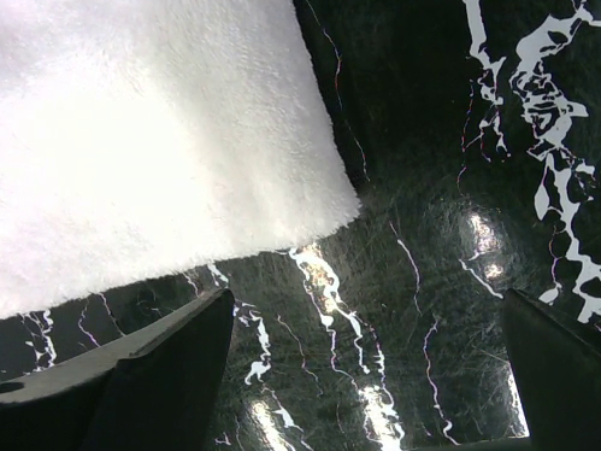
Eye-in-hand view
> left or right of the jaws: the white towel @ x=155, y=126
Left
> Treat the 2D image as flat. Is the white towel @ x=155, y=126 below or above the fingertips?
Above
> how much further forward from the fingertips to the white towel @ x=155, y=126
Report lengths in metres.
0.091 m
